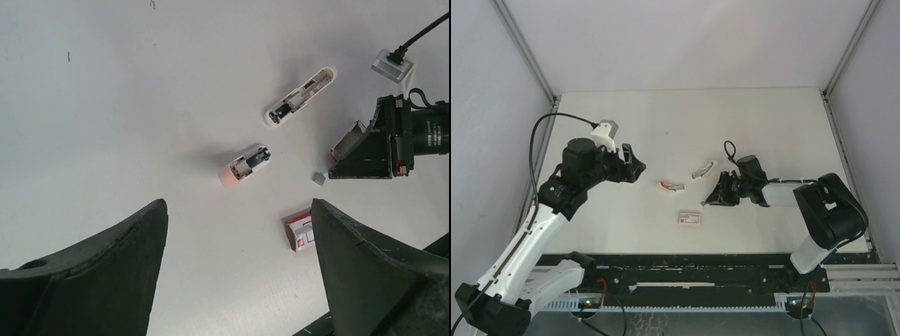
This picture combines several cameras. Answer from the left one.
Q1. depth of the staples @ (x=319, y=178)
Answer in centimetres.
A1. roughly 41.9cm

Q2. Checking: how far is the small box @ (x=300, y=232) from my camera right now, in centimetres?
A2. roughly 38.1cm

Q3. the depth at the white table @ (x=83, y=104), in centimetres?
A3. roughly 36.0cm

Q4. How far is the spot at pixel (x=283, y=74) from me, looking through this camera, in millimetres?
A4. roughly 441mm

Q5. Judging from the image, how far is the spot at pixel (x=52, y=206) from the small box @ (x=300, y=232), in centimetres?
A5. roughly 28.6cm

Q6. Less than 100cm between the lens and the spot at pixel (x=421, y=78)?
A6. yes

